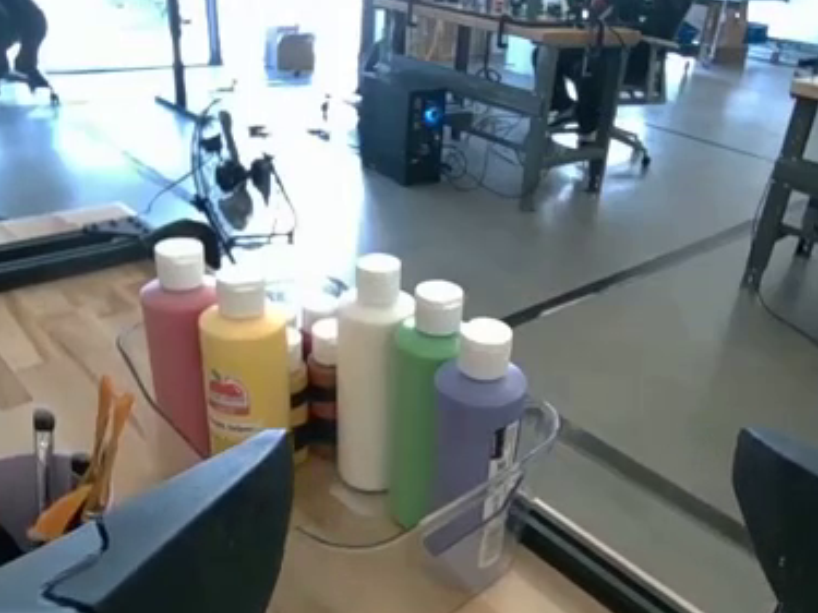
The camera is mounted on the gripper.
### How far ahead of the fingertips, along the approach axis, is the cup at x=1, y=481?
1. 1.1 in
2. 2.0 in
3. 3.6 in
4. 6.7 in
4

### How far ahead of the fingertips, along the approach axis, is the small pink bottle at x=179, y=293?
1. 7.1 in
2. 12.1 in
2

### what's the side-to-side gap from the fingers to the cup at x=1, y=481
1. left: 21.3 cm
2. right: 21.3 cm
1

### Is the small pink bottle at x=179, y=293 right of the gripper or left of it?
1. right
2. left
2

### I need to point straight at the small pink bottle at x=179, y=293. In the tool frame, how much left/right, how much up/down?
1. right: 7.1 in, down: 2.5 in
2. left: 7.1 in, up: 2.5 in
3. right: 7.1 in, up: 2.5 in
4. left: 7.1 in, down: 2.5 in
4

